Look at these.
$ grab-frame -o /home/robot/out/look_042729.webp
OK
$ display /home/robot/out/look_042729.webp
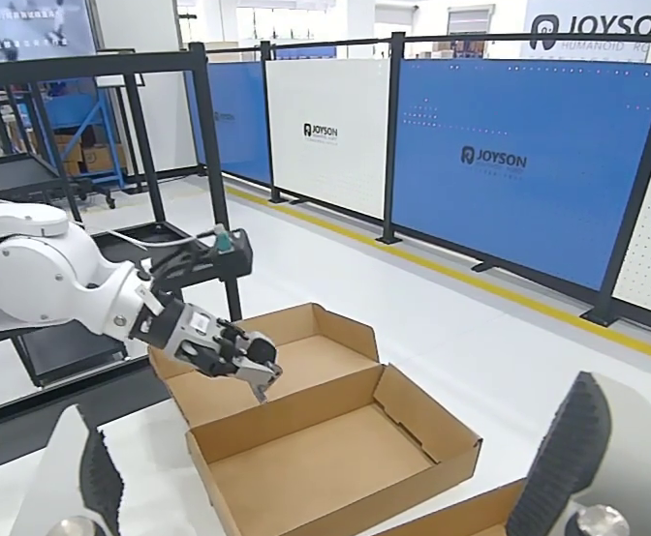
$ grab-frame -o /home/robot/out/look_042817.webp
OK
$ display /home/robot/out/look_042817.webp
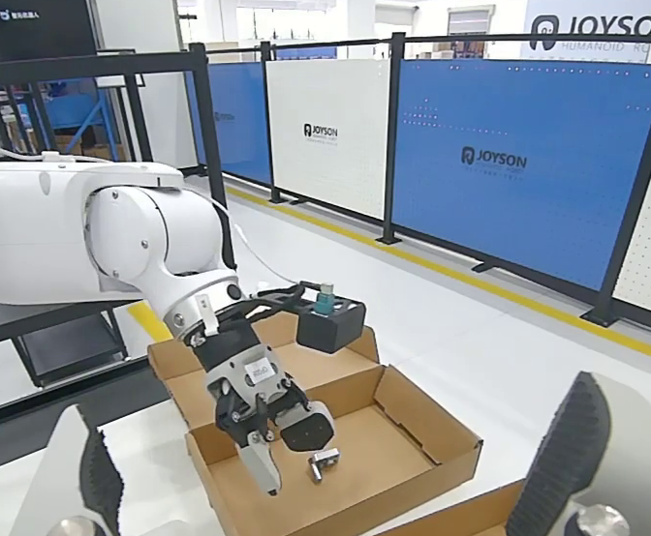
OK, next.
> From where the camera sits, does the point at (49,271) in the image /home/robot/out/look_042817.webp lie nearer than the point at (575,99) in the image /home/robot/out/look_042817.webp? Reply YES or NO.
YES
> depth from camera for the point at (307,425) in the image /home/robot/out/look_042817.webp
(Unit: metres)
0.43
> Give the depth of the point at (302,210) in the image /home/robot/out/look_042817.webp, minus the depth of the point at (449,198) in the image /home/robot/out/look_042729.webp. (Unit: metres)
1.00
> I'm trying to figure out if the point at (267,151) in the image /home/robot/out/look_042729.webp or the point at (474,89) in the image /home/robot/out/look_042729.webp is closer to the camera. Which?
point at (474,89) in the image /home/robot/out/look_042729.webp
